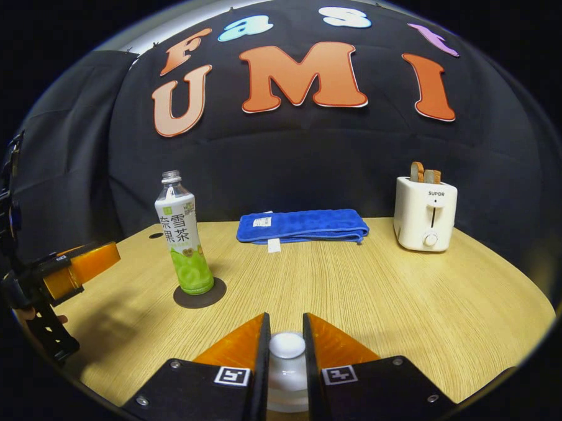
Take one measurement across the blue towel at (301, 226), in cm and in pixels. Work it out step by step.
Physical span: about 39.0 cm
Edge pixels: (238, 227), (366, 225)
Span in the image = sqrt((366 - 238)^2 + (227 - 225)^2) = 128 px
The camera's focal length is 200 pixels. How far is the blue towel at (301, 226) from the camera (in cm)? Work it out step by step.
Distance = focal length * physical span / span in the image = 200 * 39.0 / 128 = 60.9 cm
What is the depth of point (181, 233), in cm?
25.1
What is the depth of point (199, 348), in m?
0.18
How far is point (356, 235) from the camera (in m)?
0.50
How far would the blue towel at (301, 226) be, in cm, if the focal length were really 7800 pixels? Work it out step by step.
Distance = focal length * physical span / span in the image = 7800 * 39.0 / 128 = 2376.6 cm
